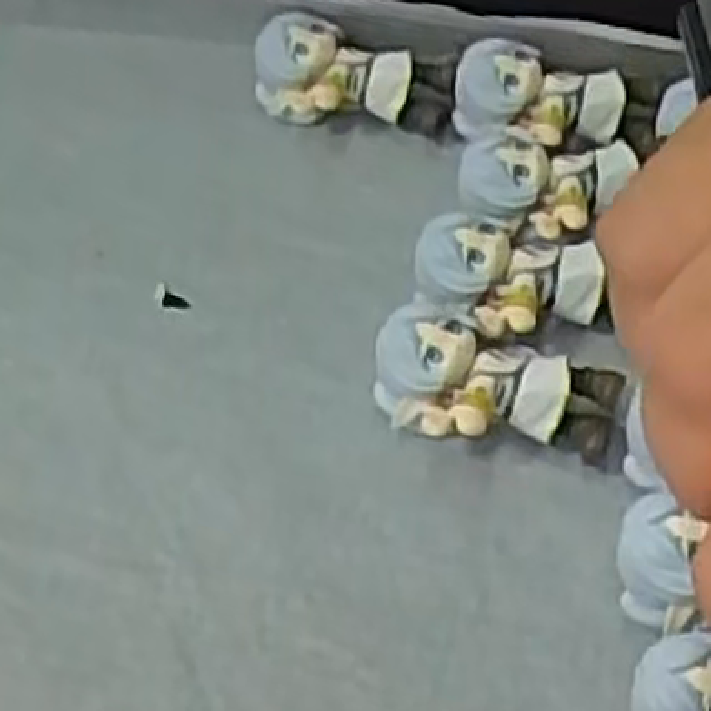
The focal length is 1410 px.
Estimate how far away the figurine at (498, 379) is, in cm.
36.4
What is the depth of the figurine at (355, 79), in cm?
44.1
